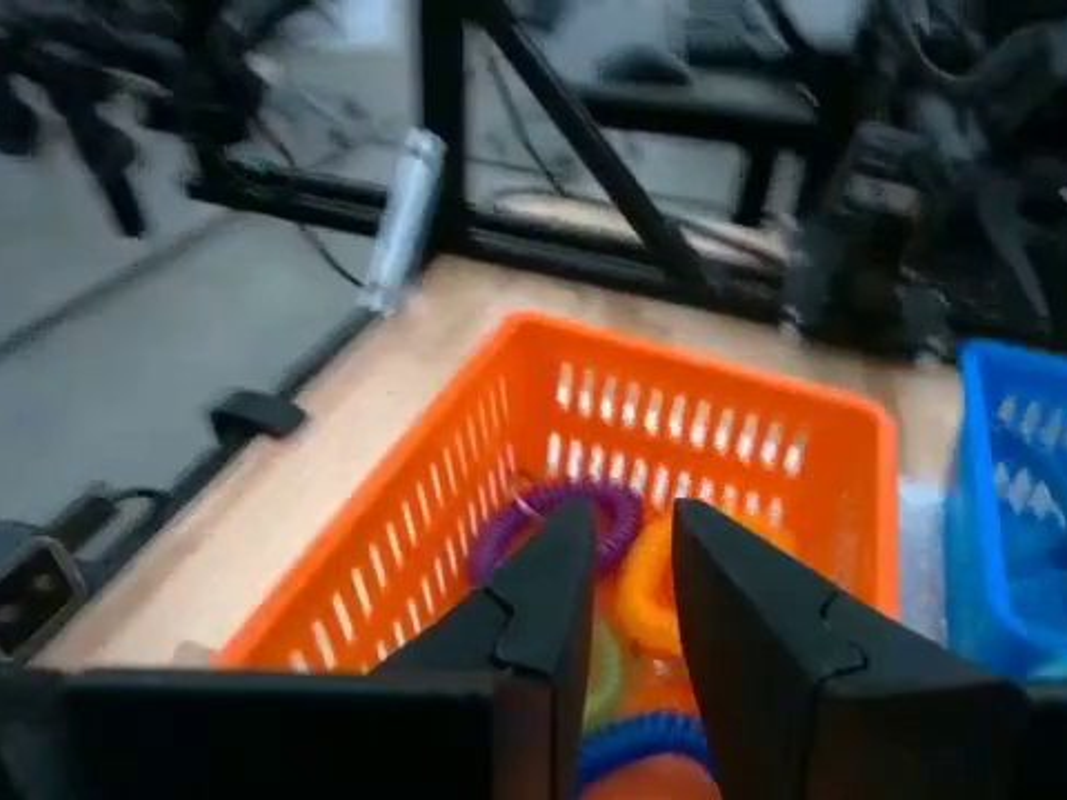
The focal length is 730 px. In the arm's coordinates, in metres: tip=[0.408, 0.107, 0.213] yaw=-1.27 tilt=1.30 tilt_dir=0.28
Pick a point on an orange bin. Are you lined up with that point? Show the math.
Orange bin: at (576, 401)
Where the gripper would land if lowered straight down: below the picture
Gap right in the picture ≈ -0.003 m
Gap up in the picture ≈ 0.104 m
Picture right, in the arm's axes = (cos(yaw), sin(yaw)) = (cos(-1.27), sin(-1.27)) = (0.296, -0.955)
Picture up, in the arm's axes = (-sin(yaw), cos(yaw)) = (0.955, 0.296)
Move = gap right * picture right + gap up * picture up = -0.003 * (0.296, -0.955) + 0.104 * (0.955, 0.296) = (0.098, 0.034) m
Target = tip + move = (0.408, 0.107) + (0.098, 0.034) = (0.506, 0.141) m
Length of the move = sqrt(0.098^2 + 0.034^2) = 0.104 m
Lined up (within 0.02 m)? 0.104 >= 0.02, so no
